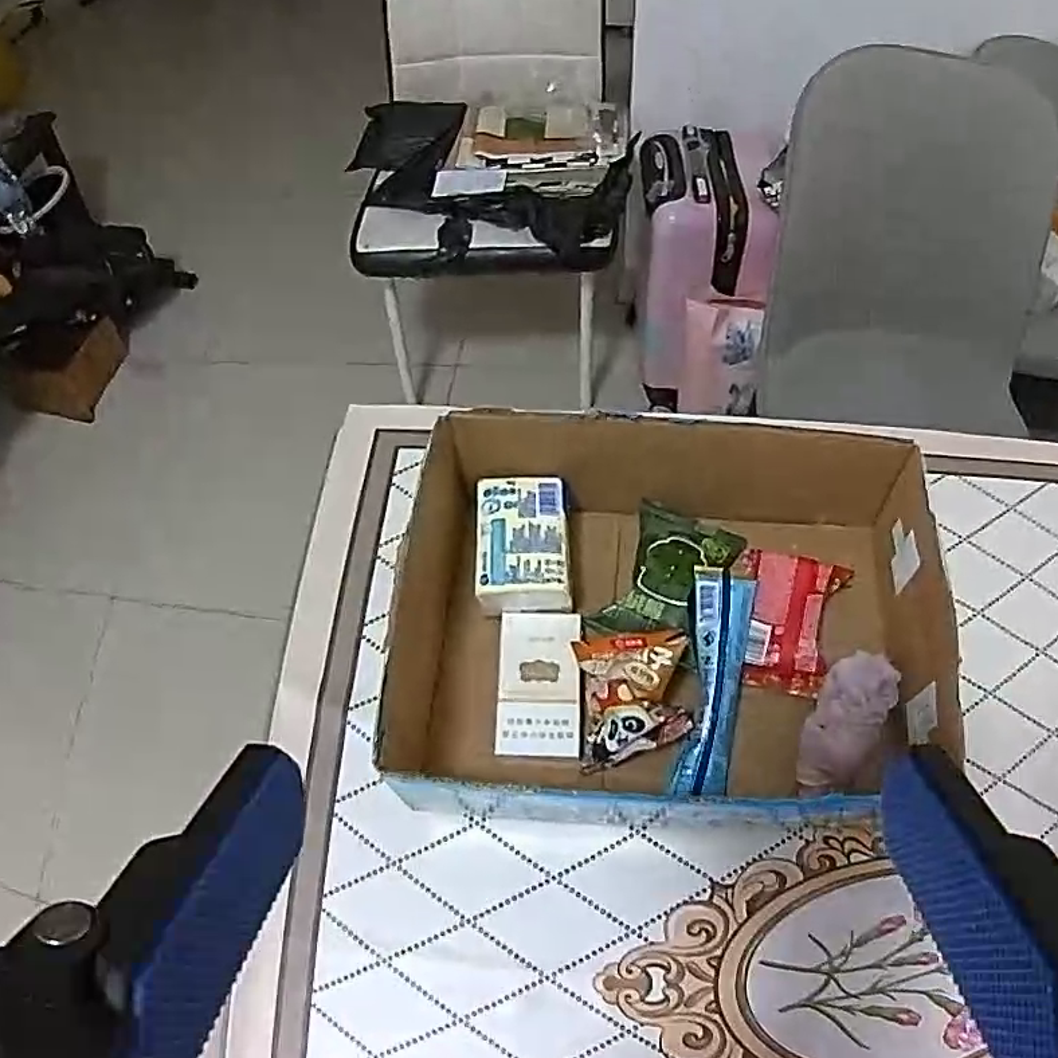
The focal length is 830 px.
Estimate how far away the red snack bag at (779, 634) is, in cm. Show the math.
Physical span ≈ 9.6 cm
Edge pixels: (767, 687), (798, 556)
Apparent span = sqrt((798 - 767)^2 + (687 - 556)^2) = 135 px
Depth = focal length * physical span / apparent span = 830 * 9.6 / 135 = 59.0 cm
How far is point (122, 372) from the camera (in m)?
1.695
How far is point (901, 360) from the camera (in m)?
1.116
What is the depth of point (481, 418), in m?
0.558
